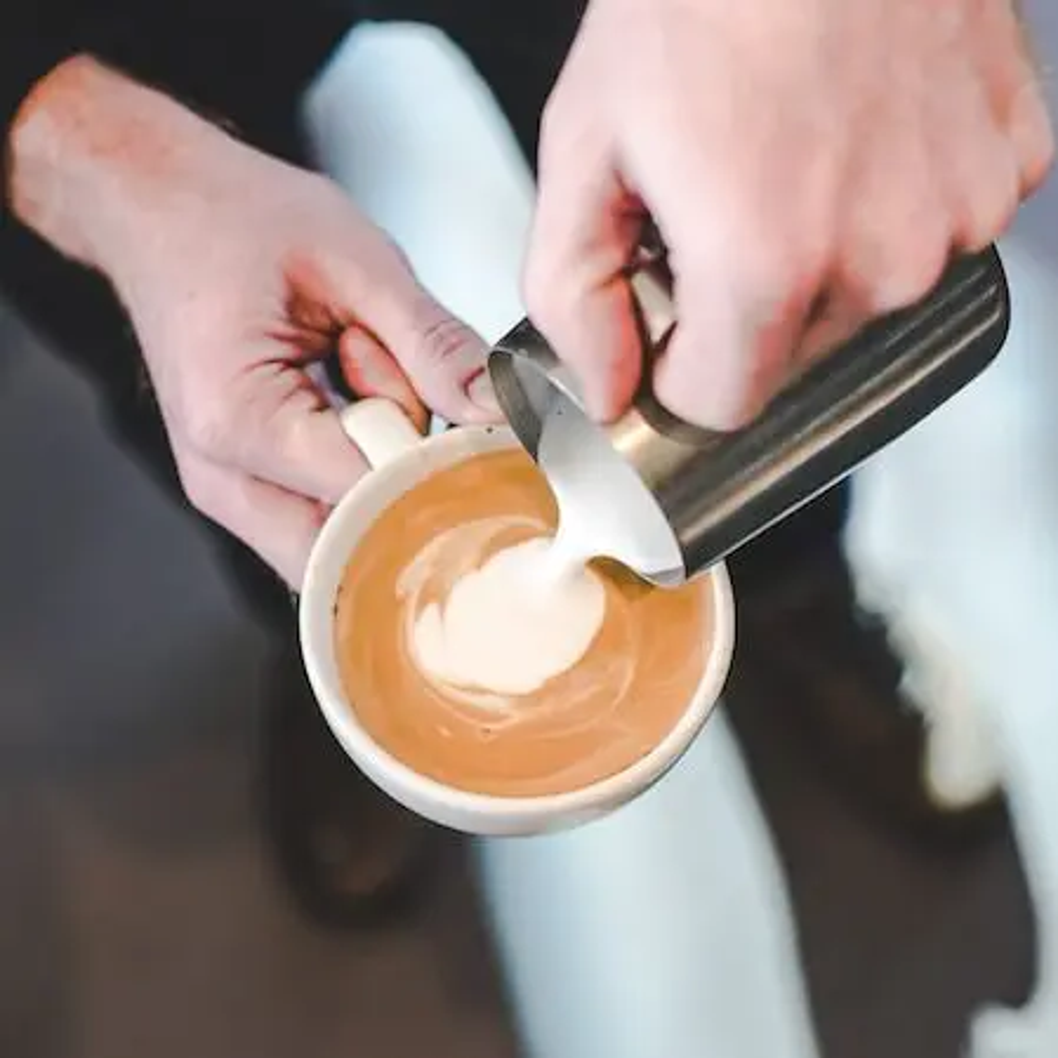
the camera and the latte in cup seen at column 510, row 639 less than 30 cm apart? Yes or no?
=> No
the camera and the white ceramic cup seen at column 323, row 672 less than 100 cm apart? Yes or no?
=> Yes
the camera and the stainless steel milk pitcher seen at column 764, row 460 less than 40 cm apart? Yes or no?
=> No
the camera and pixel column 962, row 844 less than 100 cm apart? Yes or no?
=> Yes
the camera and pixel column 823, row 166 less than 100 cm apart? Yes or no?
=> Yes
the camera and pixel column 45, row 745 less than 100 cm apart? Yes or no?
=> Yes
